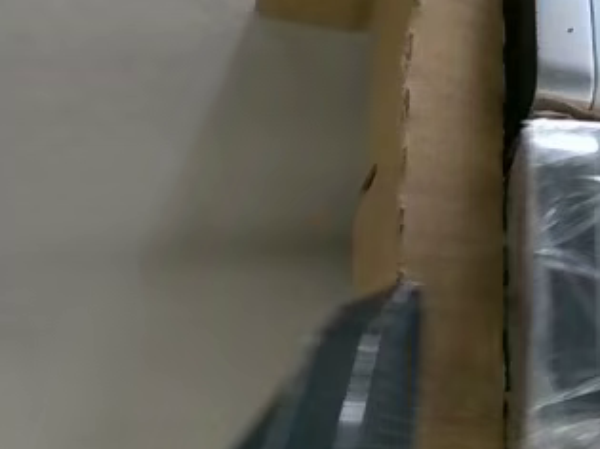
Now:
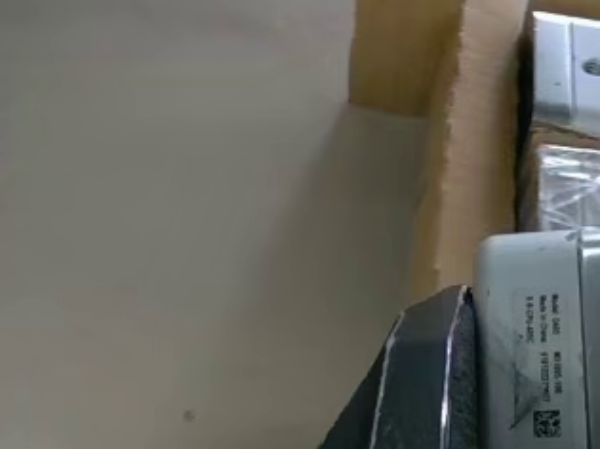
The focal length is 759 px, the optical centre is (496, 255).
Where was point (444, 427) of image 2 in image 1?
on the gripper
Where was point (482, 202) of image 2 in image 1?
[460, 220]
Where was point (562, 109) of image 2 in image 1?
[579, 72]
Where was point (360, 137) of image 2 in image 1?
[277, 67]
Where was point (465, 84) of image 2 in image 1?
[430, 20]
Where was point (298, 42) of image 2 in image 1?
out of view
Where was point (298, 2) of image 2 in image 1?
out of view
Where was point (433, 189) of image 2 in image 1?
[384, 187]
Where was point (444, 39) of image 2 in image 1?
out of view
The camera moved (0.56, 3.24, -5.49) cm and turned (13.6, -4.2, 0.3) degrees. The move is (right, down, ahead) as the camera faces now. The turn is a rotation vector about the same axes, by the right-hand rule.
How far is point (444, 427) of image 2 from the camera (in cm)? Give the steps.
Match in image 1: it moves with the camera, so can't triangulate
Depth ≈ 6.8 cm
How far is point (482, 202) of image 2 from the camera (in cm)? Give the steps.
Match in image 1: (460, 220)
Lens distortion: small
With the camera's turn undone = (460, 220) rotated by (-13.6, 4.2, -0.3) degrees = (516, 402)
Shift in y = 402 - 202 = 200 px
Pixels from centre = 402 - 255 = 147 px
Depth = (focal length · move down - pixels from centre · move ahead) / shift = (759 · 3.24 - 147 · (-5.49)) / 200 = (2459.16 - (-807.03)) / 200 = 3266.19 / 200 = 16.3 cm
